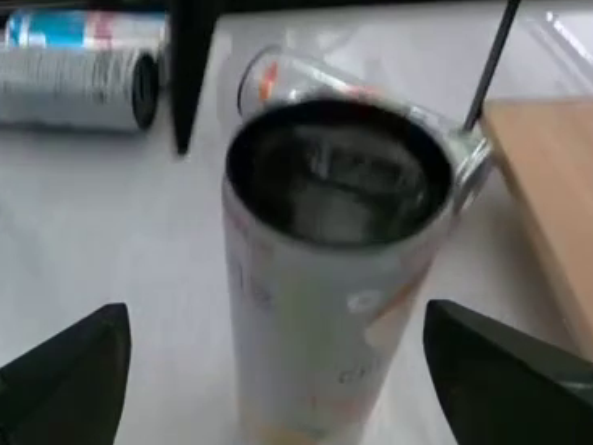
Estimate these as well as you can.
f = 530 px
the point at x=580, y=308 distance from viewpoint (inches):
9.5
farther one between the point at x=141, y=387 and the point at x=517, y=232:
point at x=517, y=232
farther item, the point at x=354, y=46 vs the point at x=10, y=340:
point at x=354, y=46
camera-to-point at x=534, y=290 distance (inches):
11.7
